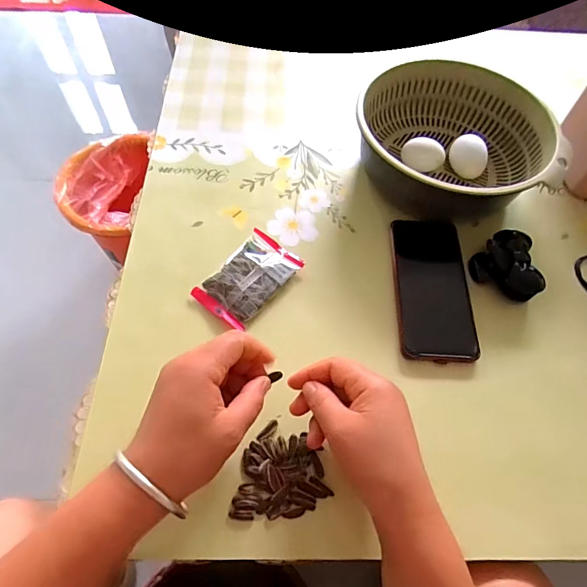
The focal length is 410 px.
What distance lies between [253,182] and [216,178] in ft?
0.151

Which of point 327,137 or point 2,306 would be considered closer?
point 327,137

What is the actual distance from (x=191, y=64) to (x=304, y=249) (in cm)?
37.0

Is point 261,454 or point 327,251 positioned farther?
point 327,251

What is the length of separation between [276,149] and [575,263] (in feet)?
1.249

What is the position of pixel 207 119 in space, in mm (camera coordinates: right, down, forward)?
(-116, -237, 557)

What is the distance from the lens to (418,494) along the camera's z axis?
0.258 metres

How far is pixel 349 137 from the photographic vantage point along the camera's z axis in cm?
55.6

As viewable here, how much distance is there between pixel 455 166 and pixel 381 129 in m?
0.109

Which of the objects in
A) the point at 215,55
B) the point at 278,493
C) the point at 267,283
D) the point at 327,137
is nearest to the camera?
the point at 278,493

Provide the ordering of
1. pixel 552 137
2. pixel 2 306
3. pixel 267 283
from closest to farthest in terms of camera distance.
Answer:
1. pixel 267 283
2. pixel 552 137
3. pixel 2 306

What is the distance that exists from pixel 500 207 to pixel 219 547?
45.2cm

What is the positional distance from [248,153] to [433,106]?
10.16 inches

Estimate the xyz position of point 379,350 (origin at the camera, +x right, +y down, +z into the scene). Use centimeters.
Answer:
(8.5, 5.6, 40.2)

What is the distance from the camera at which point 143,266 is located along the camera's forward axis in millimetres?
425

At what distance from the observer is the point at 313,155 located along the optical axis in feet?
1.742

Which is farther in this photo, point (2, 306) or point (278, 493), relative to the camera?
point (2, 306)

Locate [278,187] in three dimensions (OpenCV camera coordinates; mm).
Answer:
(-18, -130, 502)

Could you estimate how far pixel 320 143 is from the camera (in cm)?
54.5

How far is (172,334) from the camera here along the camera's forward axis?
15.74 inches

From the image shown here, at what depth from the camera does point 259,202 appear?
1.595 ft

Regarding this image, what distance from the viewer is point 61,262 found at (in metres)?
1.392

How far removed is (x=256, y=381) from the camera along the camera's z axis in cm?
31.4
